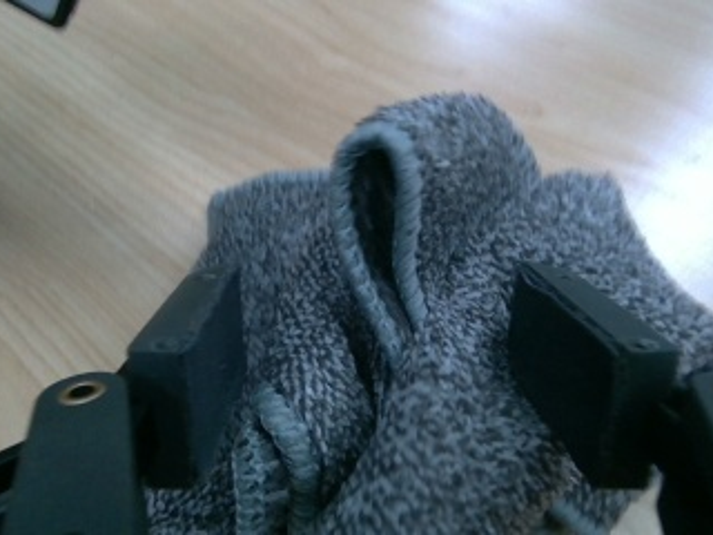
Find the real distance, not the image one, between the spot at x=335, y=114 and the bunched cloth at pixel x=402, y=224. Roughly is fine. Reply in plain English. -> 12 centimeters
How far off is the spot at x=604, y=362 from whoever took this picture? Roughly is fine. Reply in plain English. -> Around 7 centimeters.
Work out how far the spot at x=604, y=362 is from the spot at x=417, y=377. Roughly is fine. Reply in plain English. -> Estimated: 3 centimeters.
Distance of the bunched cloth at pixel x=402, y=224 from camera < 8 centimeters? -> nope
